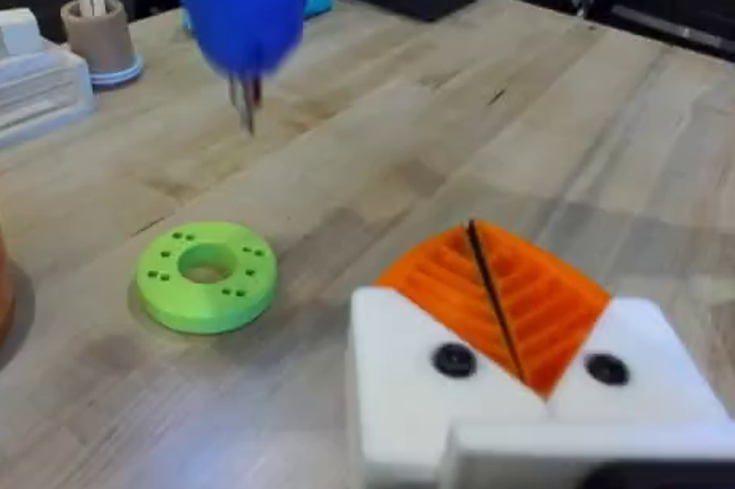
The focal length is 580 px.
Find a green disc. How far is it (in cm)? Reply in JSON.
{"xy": [206, 266], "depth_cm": 39.1}
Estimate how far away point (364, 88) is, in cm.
62.8
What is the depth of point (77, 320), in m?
0.353
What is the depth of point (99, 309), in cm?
36.1
